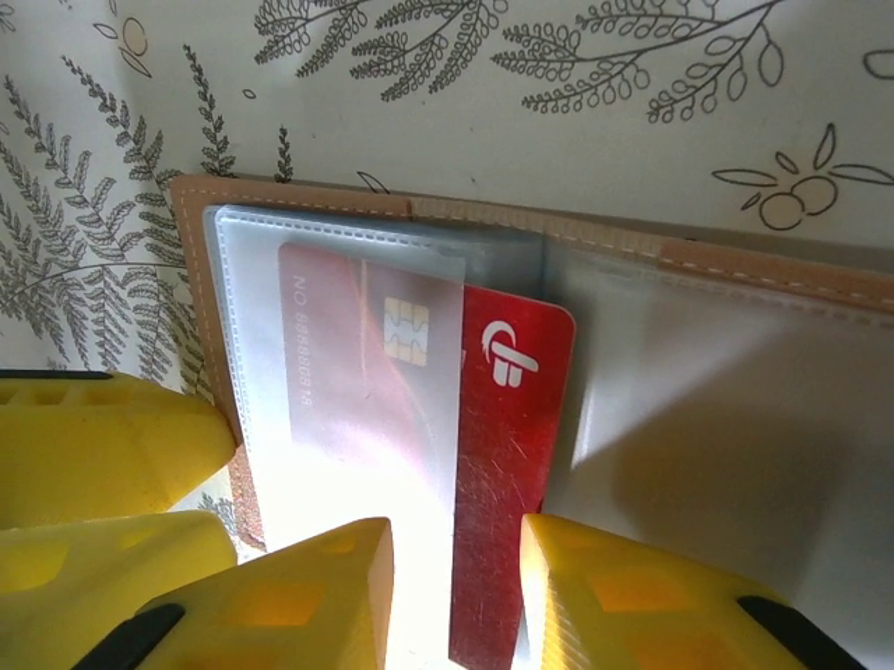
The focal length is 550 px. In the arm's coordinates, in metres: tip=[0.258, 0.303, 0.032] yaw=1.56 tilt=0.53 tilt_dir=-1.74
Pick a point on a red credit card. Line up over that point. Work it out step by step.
Red credit card: pixel (510, 462)
Spot straight below the gripper: (473, 522)
Gap right in the picture ≈ 0.007 m
Gap up in the picture ≈ 0.015 m
Picture right, in the arm's axes = (cos(yaw), sin(yaw)) = (cos(1.56), sin(1.56)) = (0.011, 1.000)
Picture up, in the arm's axes = (-sin(yaw), cos(yaw)) = (-1.000, 0.011)
Move = gap right × picture right + gap up × picture up = 0.007 × (0.011, 1.000) + 0.015 × (-1.000, 0.011) = (-0.015, 0.007) m
New position = tip + move = (0.258, 0.303) + (-0.015, 0.007) = (0.243, 0.310) m
Distance to move = √((-0.015)² + 0.007²) = 0.017 m
Lined up before the move (within 0.02 m)? 0.017 < 0.02, so yes
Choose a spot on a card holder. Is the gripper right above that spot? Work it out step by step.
Card holder: pixel (727, 267)
Spot straight below the gripper: (473, 522)
Gap right in the picture ≈ 0.034 m
Gap up in the picture ≈ 0.048 m
Picture right, in the arm's axes = (cos(yaw), sin(yaw)) = (cos(1.56), sin(1.56)) = (0.011, 1.000)
Picture up, in the arm's axes = (-sin(yaw), cos(yaw)) = (-1.000, 0.011)
Move = gap right × picture right + gap up × picture up = 0.034 × (0.011, 1.000) + 0.048 × (-1.000, 0.011) = (-0.048, 0.035) m
New position = tip + move = (0.258, 0.303) + (-0.048, 0.035) = (0.210, 0.338) m
Distance to move = √((-0.048)² + 0.035²) = 0.059 m
Lined up (within 0.02 m)? 0.059 ≥ 0.02, so no
